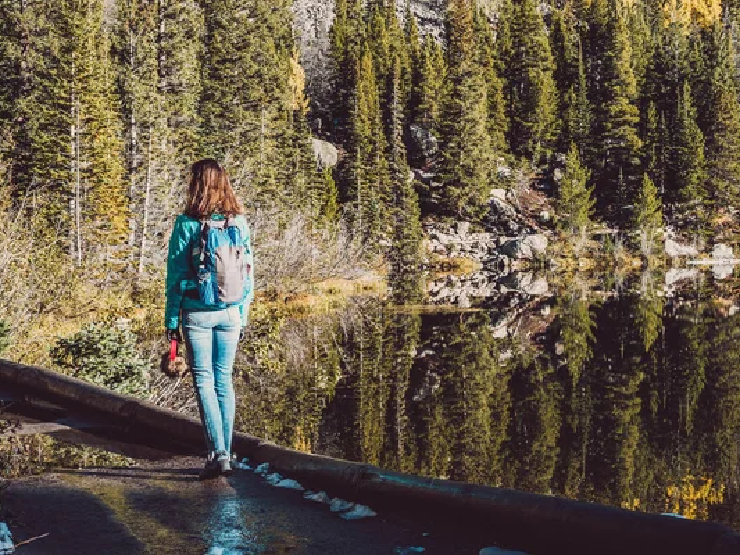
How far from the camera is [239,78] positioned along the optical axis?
1741 inches

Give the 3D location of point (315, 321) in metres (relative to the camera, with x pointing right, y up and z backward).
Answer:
(-1.74, -1.41, -26.43)

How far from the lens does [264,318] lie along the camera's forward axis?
16.7 metres

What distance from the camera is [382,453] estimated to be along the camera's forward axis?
1112 cm

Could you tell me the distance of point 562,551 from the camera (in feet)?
12.2

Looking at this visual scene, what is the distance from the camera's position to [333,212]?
5652 cm

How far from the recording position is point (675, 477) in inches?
410

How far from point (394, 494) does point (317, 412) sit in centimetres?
909

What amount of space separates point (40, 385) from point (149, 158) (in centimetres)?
2240

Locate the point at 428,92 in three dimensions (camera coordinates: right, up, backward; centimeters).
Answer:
(528, 1677, -7404)

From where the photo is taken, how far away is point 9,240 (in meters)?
13.3

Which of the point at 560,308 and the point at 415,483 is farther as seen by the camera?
the point at 560,308

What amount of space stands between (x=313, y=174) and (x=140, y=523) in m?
50.5

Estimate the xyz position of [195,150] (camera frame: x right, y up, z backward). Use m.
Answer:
(-8.56, 6.22, -40.28)

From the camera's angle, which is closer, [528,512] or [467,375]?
[528,512]

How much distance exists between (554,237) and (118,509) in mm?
61052

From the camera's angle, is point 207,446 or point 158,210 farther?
point 158,210

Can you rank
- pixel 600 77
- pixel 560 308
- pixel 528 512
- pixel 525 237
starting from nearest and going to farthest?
pixel 528 512 → pixel 560 308 → pixel 525 237 → pixel 600 77

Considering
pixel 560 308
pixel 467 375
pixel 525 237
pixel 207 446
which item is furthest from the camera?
pixel 525 237

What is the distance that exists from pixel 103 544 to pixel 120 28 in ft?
106

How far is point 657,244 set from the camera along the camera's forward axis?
61404mm

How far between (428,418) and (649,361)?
7492mm

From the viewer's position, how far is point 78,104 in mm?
29755
